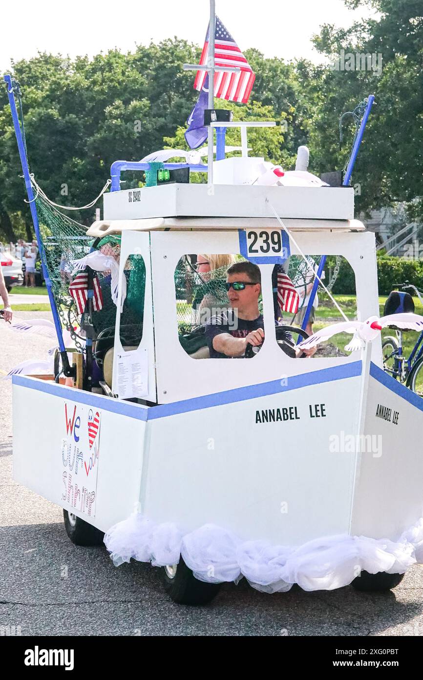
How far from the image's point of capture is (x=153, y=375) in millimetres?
11437

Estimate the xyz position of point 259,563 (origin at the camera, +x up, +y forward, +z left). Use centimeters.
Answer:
(-108, 970, -23)

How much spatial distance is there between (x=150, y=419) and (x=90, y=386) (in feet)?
10.7

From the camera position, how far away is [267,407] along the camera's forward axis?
9852 millimetres

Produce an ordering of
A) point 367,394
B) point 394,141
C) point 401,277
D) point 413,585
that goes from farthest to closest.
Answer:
point 401,277 > point 394,141 > point 413,585 > point 367,394

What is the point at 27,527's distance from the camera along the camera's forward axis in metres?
14.6

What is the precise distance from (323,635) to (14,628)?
160 cm

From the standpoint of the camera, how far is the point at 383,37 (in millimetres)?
54281

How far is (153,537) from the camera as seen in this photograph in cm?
1030

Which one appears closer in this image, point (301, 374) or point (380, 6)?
point (301, 374)

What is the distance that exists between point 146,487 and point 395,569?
55.9 inches

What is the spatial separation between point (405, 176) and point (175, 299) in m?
42.3

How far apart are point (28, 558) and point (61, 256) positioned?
2.95m

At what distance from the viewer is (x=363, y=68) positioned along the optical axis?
5487cm

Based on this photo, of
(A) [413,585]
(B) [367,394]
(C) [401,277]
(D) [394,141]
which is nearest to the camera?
(B) [367,394]

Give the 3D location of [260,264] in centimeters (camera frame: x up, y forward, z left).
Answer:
(45, 1215, -29)

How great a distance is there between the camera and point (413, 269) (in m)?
66.2

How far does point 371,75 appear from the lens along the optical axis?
2200 inches

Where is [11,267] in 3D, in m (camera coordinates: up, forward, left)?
(2.63, 73.06, 7.24)

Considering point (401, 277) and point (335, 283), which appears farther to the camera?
point (401, 277)

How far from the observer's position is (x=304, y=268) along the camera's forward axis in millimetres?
13102

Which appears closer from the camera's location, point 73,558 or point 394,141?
point 73,558

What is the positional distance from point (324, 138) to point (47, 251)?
44032 mm
